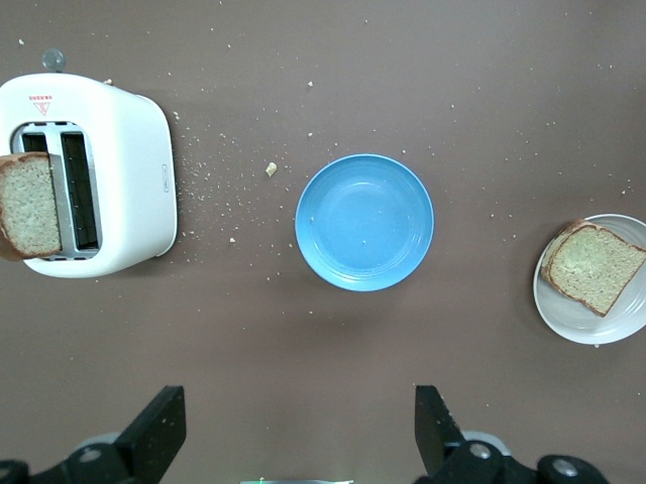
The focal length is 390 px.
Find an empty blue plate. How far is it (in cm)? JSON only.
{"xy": [363, 222], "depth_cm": 57.7}
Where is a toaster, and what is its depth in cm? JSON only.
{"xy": [132, 170], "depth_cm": 45.0}
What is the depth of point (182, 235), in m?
0.592
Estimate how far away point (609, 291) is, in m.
0.567
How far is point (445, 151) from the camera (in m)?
0.563
